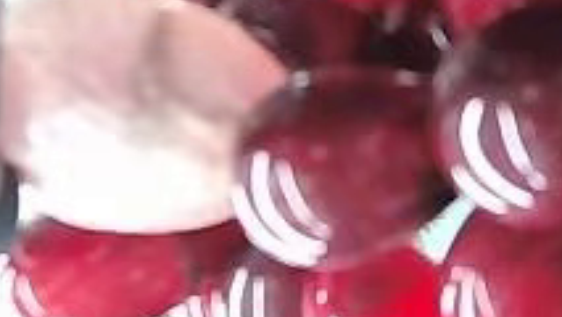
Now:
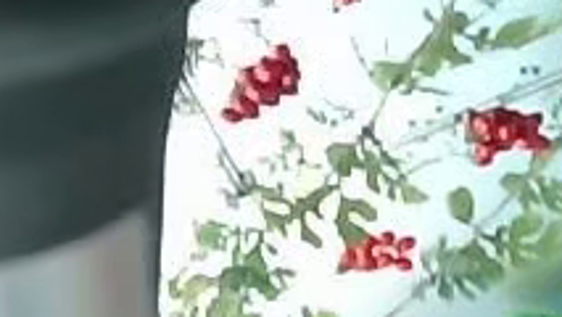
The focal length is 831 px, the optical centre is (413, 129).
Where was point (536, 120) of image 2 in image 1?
hidden
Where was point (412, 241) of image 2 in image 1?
out of view
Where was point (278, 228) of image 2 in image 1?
out of view
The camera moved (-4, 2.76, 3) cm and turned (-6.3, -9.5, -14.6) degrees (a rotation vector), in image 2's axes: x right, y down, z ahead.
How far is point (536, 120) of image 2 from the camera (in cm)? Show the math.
Same point in image 1: hidden, so can't triangulate
Depth by eye ≈ 113.8 cm
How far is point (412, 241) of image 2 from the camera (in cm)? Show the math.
Same point in image 1: out of view, so can't triangulate
Depth by eye ≈ 114.8 cm
